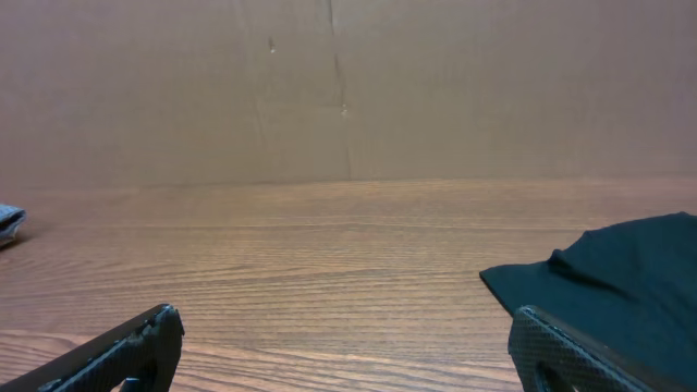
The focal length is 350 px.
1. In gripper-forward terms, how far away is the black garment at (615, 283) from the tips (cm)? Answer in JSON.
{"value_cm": 20.1}
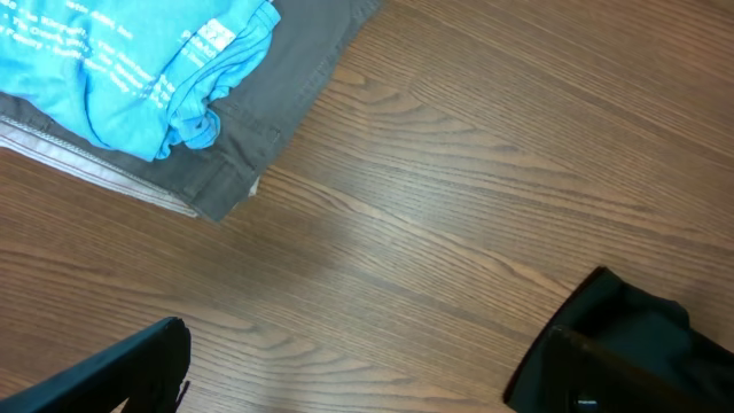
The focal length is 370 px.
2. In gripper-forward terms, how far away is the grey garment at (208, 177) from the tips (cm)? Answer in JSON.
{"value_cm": 21.1}
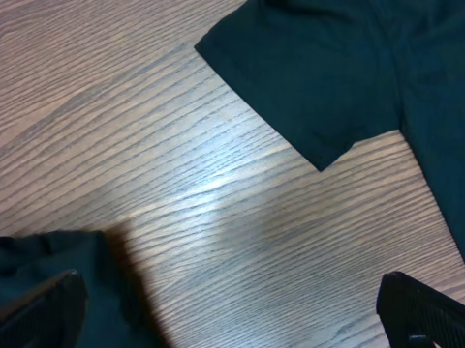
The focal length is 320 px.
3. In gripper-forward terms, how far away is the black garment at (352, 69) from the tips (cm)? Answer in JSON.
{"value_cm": 21.0}
